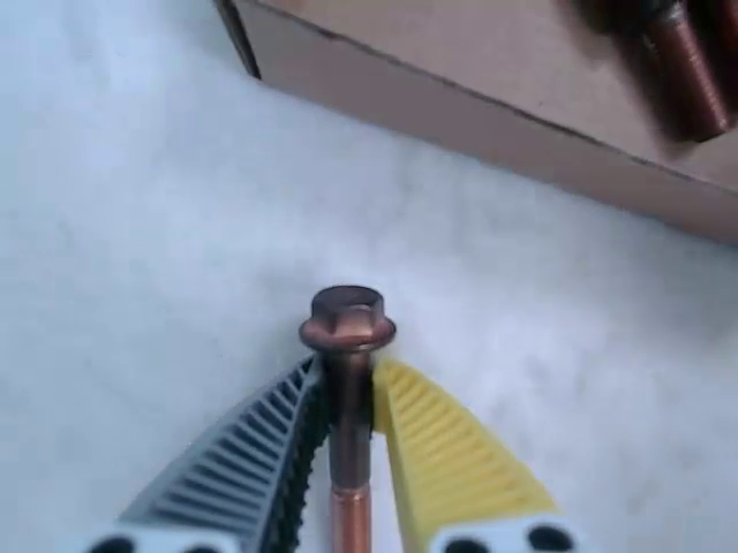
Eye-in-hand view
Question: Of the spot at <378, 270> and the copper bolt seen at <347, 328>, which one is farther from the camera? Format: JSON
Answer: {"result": "spot at <378, 270>"}

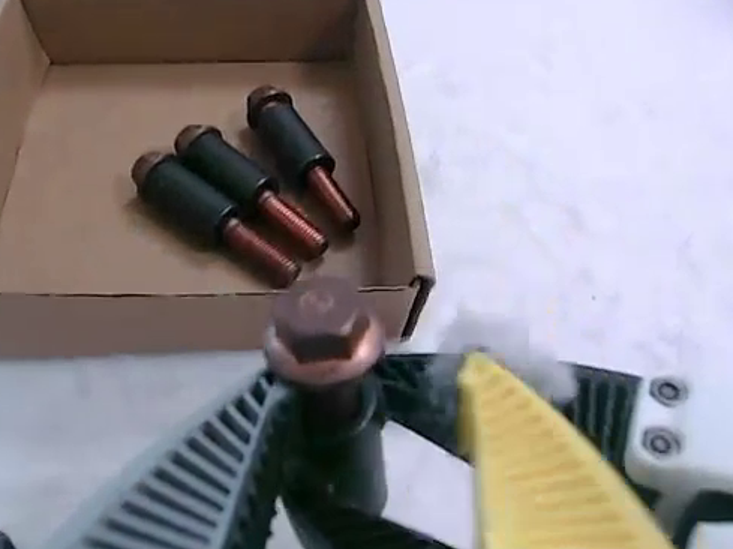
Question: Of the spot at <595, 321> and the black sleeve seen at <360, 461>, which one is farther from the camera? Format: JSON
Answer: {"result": "spot at <595, 321>"}

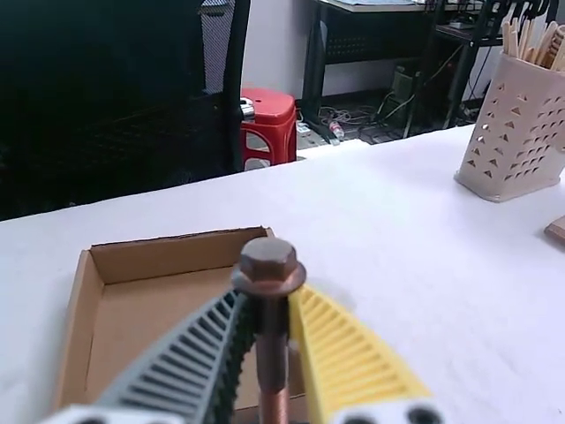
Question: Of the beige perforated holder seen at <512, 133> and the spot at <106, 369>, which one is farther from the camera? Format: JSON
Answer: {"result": "beige perforated holder seen at <512, 133>"}

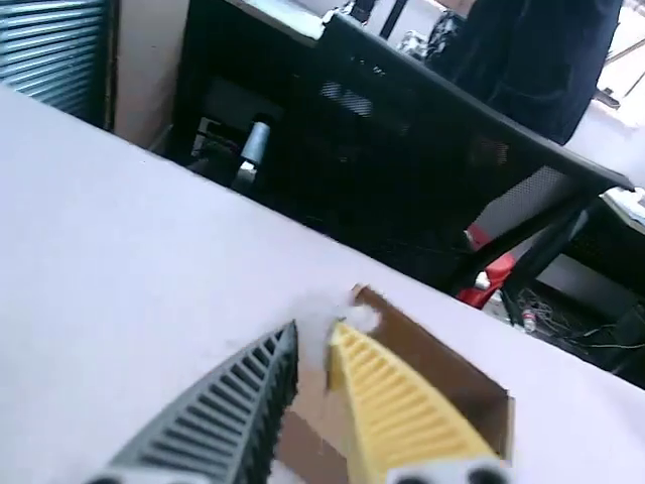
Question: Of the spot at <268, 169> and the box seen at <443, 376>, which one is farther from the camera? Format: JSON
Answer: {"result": "spot at <268, 169>"}

